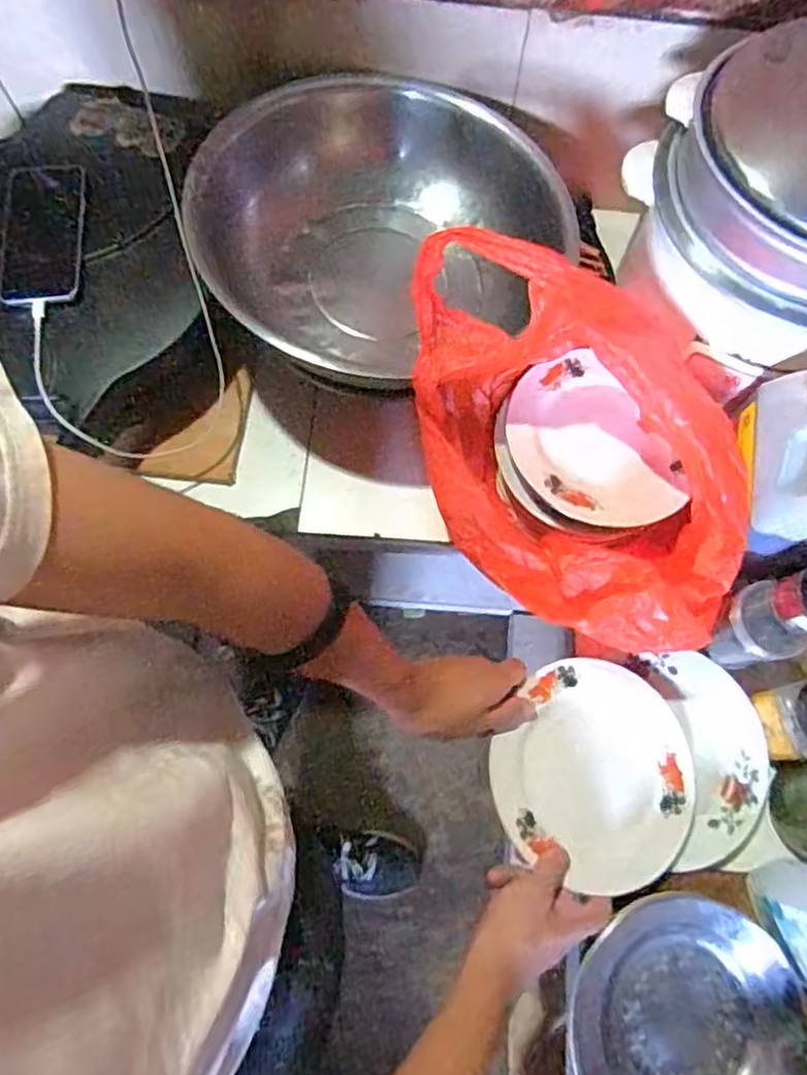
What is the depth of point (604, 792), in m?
0.61
